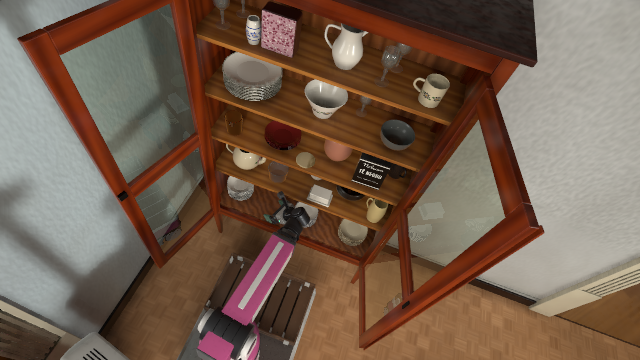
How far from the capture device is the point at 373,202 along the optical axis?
5.574 ft

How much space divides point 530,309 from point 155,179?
2.489 m

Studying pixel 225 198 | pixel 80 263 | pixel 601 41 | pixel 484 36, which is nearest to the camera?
pixel 484 36

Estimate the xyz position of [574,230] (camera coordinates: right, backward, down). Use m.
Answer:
(1.258, -1.747, 0.250)

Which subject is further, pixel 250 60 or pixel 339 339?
pixel 339 339

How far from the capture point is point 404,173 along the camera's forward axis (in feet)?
5.471

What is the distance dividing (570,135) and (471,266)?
87.1 centimetres

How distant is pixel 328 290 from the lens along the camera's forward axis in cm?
228.3

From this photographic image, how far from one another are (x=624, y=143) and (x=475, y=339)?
1.493 metres

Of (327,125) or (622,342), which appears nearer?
(327,125)

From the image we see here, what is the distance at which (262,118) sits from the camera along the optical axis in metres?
1.724

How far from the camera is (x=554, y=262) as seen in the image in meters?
1.993

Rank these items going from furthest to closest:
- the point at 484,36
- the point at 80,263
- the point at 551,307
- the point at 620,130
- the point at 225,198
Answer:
the point at 551,307, the point at 225,198, the point at 80,263, the point at 620,130, the point at 484,36

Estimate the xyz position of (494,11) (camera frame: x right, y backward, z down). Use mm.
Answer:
(469, -949, -453)

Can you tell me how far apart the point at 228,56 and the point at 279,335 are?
1.382 m

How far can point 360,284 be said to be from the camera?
1.909 metres

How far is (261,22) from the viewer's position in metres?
1.126

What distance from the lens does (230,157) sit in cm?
187.9

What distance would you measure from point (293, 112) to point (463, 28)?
2.358ft

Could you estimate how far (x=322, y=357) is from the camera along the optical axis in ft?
6.747

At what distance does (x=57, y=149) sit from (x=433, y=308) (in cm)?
220.1

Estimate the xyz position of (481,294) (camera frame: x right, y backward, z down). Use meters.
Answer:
(1.112, -2.432, 0.788)

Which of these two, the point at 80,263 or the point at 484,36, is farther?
the point at 80,263
